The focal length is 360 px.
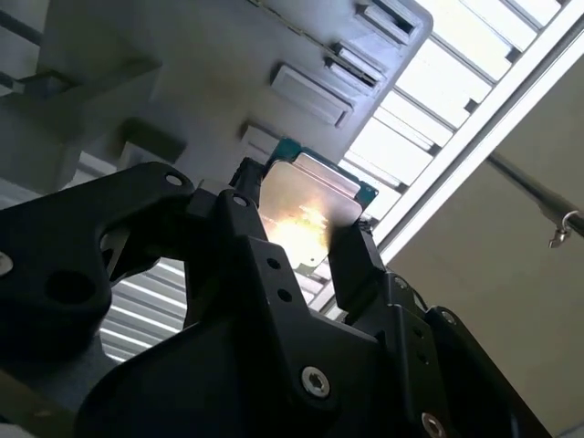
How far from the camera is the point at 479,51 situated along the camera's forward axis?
0.812 feet

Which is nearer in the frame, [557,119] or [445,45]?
[445,45]

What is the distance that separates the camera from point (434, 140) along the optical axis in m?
0.28

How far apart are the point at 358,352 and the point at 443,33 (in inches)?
9.42

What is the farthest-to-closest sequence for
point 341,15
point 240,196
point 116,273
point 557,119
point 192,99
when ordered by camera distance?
point 557,119 → point 192,99 → point 341,15 → point 240,196 → point 116,273

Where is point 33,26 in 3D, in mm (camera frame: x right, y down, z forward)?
(-170, -127, 236)

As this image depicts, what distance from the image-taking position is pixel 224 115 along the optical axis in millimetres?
262

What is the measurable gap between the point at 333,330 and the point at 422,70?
230 mm

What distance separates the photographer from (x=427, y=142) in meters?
0.28

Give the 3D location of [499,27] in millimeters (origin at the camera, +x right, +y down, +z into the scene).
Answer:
(140, -128, 240)

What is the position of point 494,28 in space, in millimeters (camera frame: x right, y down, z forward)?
(137, -128, 240)

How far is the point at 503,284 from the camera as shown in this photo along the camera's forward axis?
4.688 ft

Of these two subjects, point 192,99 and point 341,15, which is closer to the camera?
point 341,15

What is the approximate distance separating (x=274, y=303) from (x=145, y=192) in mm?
49

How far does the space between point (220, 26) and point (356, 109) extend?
4.20 inches

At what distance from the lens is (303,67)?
24.6 centimetres

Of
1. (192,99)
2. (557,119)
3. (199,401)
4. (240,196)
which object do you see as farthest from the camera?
(557,119)

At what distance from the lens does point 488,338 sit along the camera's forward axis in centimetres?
161.1

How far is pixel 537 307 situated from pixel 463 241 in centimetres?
52.5

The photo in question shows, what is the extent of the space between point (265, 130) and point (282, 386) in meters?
0.23

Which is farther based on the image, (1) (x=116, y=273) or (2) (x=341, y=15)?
(2) (x=341, y=15)

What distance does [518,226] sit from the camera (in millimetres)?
1287

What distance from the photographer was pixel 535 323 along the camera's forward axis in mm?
1553
